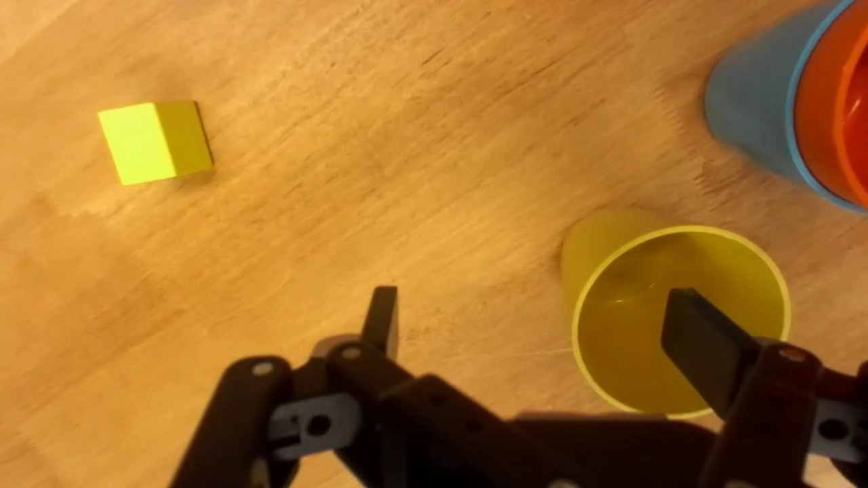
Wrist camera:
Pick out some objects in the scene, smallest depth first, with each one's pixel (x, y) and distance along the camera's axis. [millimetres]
1. orange cup: [831, 110], 136 mm
2. blue cup: [751, 93], 178 mm
3. yellow cube: [147, 141], 228 mm
4. yellow cup: [620, 268], 260 mm

